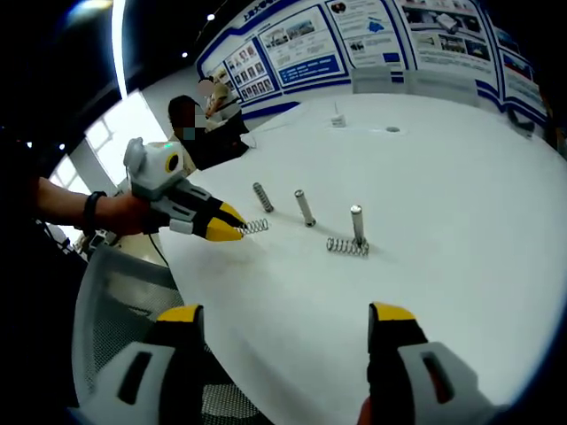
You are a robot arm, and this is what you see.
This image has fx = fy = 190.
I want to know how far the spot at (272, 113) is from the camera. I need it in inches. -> Roughly 119.1in from the viewpoint.
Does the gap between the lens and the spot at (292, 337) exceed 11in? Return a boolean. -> false
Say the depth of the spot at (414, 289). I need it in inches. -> The camera is 5.9in from the spot at (414, 289).
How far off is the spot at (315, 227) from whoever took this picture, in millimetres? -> The spot at (315, 227) sits about 262mm away.
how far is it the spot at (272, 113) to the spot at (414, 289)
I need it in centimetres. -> About 353.5cm apart.
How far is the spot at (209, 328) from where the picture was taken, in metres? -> 0.198m from the camera.
